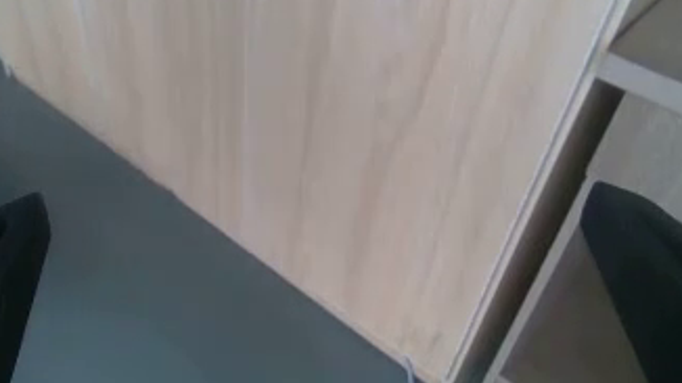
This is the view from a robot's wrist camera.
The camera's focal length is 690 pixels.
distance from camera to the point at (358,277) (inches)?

41.8 inches.

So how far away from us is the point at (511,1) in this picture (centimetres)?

69.9 centimetres.

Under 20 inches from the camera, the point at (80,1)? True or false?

False.

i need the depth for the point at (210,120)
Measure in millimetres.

1087 millimetres.

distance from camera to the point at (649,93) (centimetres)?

66.4 centimetres.

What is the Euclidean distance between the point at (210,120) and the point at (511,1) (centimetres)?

54.0 centimetres.

